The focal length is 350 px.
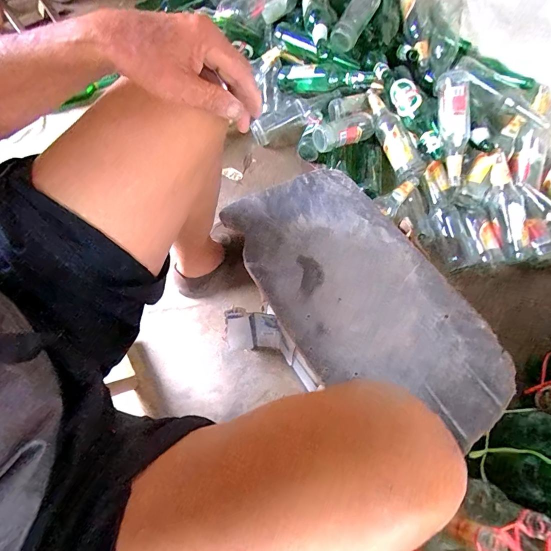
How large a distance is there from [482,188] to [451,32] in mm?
420

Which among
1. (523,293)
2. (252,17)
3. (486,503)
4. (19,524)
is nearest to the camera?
(19,524)

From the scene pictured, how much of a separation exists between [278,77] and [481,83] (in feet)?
1.781

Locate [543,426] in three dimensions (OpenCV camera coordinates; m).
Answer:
(0.450, 0.253, 0.589)

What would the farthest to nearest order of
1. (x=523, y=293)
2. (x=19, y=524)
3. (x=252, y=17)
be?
1. (x=252, y=17)
2. (x=523, y=293)
3. (x=19, y=524)

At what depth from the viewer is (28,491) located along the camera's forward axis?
0.833 ft

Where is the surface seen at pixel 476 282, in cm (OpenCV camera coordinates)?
(50.5, 1.8, 88.2)

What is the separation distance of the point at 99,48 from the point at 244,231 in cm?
40.2

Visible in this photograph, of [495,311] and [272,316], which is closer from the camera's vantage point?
[272,316]

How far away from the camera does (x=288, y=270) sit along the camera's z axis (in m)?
0.616

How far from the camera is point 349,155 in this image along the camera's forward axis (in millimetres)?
992

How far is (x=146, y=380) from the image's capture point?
0.713 meters

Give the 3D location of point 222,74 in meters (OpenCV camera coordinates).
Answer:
(-0.051, -0.193, 0.336)

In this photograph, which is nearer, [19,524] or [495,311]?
[19,524]

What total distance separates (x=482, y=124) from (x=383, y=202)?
34.5 centimetres

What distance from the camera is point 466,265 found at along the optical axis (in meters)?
0.862

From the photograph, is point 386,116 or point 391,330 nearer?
point 391,330

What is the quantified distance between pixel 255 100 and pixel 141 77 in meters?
0.105

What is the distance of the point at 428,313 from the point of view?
59.4cm

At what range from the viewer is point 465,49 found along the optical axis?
0.950m

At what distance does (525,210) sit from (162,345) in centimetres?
92.5

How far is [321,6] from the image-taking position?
2.948ft

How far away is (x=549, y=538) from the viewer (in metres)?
0.427
